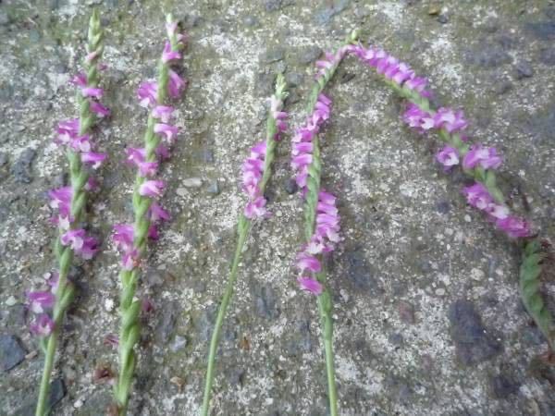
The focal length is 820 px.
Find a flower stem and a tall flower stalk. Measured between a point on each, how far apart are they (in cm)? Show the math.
Flower stem: at (77, 214), depth ≈ 22.8 cm
Tall flower stalk: at (471, 167), depth ≈ 23.6 cm
Offset across the image ≈ 11.2 cm
Depth offset = 23.6 - 22.8 = 0.8 cm
Distance = √(offset across the image² + depth offset²) = √(11.2² + 0.8²) = 11.2 cm
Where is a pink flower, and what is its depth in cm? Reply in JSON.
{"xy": [482, 157], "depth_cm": 23.3}
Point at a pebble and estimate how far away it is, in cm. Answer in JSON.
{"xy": [471, 335], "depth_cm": 22.0}
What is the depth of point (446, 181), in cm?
24.4
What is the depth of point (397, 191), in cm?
24.3
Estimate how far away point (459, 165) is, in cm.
24.4
